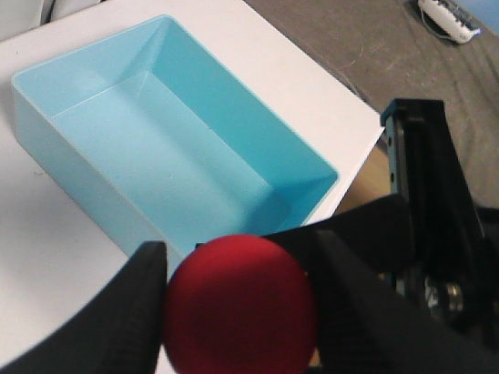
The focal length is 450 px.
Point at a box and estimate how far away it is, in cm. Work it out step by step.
Pixel: (167, 150)
Endpoints: (93, 219), (229, 73)
Size in pixels = √((229 − 93)² + (219 − 73)²) = 200 px
Physical size ≈ 25.5 cm
Distance = focal length × physical size / size in pixels = 450 × 25.5 / 200 = 57.4 cm
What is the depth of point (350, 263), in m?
0.10
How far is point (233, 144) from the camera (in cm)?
67.2
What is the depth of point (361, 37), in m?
1.11
